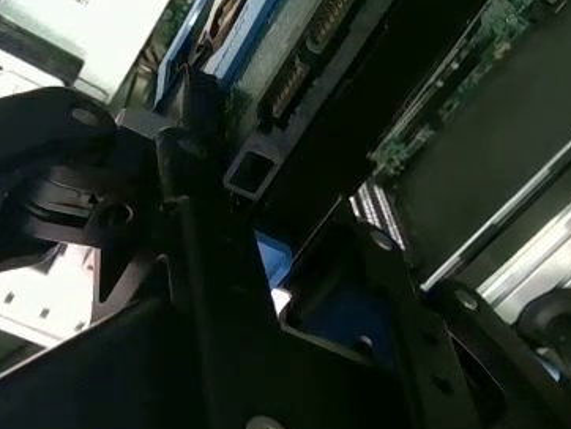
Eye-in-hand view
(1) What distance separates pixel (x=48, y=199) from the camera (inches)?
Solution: About 4.0 inches from the camera.
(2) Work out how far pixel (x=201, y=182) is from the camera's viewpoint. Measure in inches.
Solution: I'd say 4.1 inches.
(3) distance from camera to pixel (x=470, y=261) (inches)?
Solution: Roughly 16.2 inches from the viewpoint.
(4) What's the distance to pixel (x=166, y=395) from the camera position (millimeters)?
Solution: The depth is 72 millimeters.
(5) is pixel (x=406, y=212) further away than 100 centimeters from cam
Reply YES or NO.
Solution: NO
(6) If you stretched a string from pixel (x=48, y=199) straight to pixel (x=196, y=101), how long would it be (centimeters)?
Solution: I get 4.4 centimeters.
